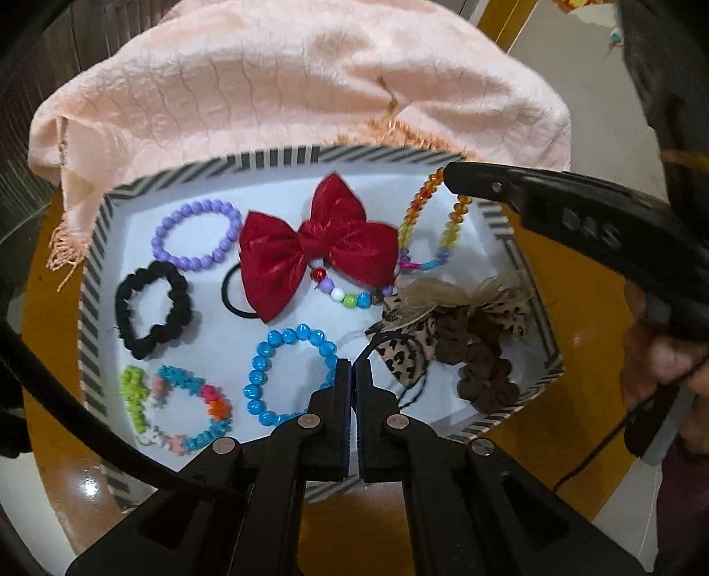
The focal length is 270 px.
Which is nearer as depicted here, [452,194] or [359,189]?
[359,189]

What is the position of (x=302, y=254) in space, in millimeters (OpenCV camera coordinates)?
(-32, -26, 166)

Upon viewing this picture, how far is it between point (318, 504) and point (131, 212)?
0.261 meters

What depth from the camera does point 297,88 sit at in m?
0.200

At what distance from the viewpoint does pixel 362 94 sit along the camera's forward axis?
0.754ft

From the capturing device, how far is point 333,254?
16.9 cm

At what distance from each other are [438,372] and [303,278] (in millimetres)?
115

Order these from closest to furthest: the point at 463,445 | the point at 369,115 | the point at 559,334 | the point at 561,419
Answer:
the point at 463,445 → the point at 561,419 → the point at 559,334 → the point at 369,115

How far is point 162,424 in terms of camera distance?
12.6 cm

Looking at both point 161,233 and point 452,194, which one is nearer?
point 161,233

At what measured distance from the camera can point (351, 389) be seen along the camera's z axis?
0.102m

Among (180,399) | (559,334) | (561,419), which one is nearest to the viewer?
(180,399)

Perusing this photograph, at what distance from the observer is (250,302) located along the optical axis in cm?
15.8

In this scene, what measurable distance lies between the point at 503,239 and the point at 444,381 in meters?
0.134

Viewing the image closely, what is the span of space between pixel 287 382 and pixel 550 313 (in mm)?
256

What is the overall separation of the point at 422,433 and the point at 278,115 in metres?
0.293

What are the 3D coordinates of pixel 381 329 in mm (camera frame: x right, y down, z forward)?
(17, 21, 173)

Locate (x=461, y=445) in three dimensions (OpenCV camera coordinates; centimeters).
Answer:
(3.2, 4.5, 6.9)

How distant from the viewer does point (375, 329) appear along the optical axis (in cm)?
17.6

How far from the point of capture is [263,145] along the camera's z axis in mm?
222

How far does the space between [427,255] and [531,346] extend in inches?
4.84

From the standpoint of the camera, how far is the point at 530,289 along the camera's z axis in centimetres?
19.1

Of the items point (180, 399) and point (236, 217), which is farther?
point (236, 217)
